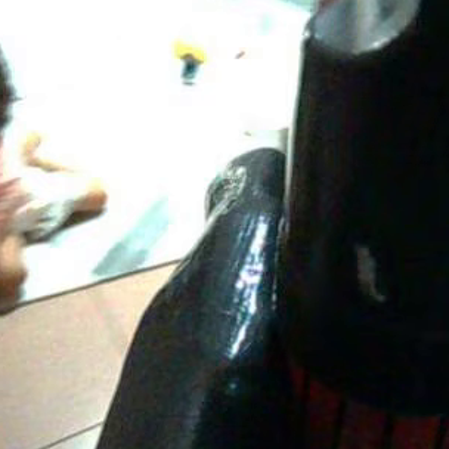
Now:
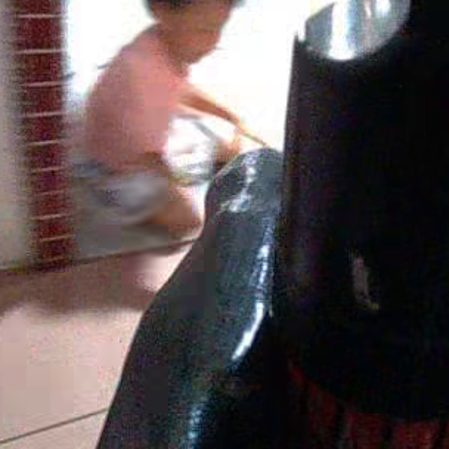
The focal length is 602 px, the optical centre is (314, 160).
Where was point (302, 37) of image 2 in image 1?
on the gripper
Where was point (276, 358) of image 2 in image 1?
on the gripper
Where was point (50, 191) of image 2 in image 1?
out of view
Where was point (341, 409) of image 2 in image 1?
on the gripper
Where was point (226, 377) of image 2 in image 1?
on the gripper
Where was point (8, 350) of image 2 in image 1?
out of view
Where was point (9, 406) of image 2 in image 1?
out of view
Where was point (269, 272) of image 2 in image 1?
on the gripper
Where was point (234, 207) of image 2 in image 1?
on the gripper
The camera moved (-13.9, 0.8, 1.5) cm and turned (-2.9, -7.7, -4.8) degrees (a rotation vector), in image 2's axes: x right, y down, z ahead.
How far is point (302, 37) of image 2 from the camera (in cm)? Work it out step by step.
Same point in image 1: it moves with the camera, so can't triangulate
Depth by eye ≈ 5.9 cm
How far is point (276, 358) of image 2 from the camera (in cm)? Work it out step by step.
Same point in image 1: it moves with the camera, so can't triangulate
Depth by eye ≈ 5.9 cm
